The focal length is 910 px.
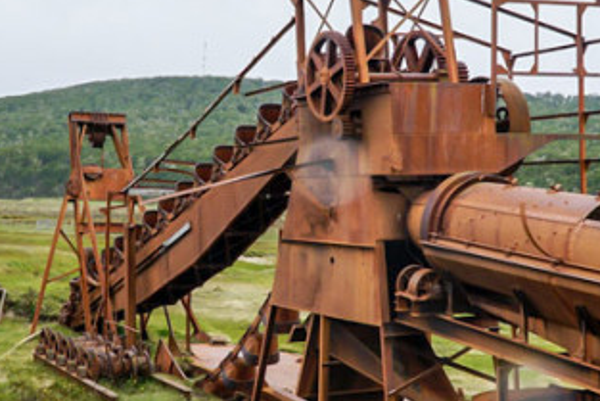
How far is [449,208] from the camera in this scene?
33.9ft

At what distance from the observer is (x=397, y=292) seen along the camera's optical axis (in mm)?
10796

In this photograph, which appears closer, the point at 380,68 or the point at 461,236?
the point at 461,236

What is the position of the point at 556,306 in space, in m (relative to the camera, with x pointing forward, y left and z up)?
(8.96, -2.45, -1.00)

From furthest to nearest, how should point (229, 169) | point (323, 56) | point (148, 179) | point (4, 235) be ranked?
point (4, 235) → point (148, 179) → point (229, 169) → point (323, 56)

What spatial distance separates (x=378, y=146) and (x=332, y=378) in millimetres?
3490

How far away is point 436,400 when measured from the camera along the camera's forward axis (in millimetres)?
12035

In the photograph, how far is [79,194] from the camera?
65.3ft

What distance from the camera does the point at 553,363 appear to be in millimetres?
9009

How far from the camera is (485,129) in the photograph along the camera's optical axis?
1130 cm

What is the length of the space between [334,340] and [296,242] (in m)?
1.44

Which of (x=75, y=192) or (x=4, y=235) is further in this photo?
(x=4, y=235)

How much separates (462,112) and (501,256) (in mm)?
2524

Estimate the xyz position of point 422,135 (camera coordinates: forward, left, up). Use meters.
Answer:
(11.02, -1.46, 0.79)

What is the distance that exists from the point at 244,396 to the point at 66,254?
27.8 metres

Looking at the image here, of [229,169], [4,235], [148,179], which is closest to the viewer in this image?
[229,169]

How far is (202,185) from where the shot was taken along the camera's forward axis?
15776mm

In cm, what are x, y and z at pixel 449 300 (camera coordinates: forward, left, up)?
(1046, -167, -112)

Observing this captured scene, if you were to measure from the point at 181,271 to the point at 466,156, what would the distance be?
7.31 meters

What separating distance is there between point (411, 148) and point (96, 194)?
1076 cm

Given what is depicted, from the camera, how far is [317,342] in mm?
12859

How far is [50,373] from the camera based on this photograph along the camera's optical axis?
1813 centimetres
